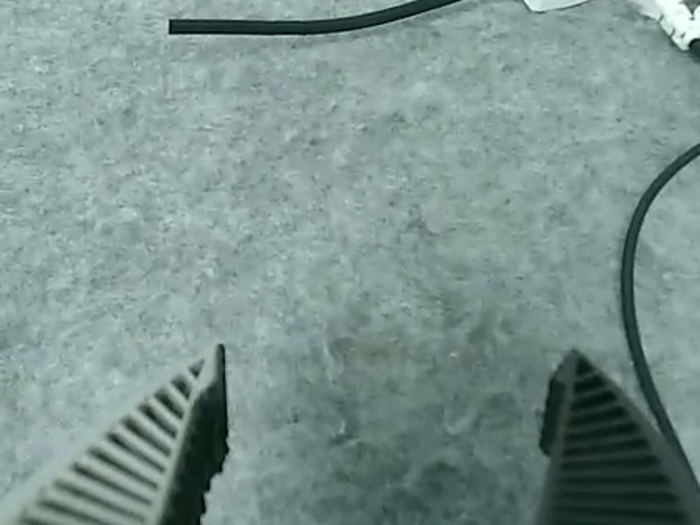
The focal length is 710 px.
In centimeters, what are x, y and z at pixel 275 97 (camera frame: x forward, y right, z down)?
(21.4, -2.3, -5.0)

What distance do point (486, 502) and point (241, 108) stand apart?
0.423ft

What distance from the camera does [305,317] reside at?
0.194 metres

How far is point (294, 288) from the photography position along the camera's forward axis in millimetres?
196

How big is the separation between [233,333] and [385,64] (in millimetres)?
96

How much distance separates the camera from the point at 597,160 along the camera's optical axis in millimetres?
218

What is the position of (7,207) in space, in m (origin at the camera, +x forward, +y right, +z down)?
(0.198, -0.099, -0.016)

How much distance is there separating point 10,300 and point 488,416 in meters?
0.133

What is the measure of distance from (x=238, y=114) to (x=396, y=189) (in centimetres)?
5.3

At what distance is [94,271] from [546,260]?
12.7 centimetres

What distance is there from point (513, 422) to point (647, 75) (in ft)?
0.386

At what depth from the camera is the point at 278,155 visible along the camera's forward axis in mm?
208

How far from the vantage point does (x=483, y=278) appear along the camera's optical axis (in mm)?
204

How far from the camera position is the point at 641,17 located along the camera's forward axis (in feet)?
0.773

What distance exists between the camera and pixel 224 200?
20.2cm

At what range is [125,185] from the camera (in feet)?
0.662

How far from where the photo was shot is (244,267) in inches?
7.74

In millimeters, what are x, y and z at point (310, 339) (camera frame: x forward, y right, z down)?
(193, -11, 21)
